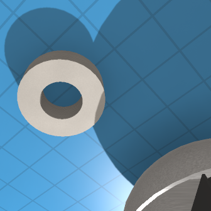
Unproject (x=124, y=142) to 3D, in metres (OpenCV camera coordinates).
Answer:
(0.017, 0.033, 0.239)

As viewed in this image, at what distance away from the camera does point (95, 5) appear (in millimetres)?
177

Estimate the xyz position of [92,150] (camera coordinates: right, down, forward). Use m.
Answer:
(-0.013, 0.042, 0.242)

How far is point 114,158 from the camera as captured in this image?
0.248m

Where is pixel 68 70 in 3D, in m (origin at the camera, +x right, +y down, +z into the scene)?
(-0.026, -0.024, 0.179)

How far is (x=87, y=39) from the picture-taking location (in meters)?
0.188

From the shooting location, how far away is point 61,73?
0.590ft

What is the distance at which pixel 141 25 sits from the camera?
18.7 centimetres

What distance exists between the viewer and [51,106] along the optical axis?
0.686 feet

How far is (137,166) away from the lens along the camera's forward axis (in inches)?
10.03

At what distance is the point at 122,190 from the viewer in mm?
270

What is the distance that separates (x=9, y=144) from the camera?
0.760 feet
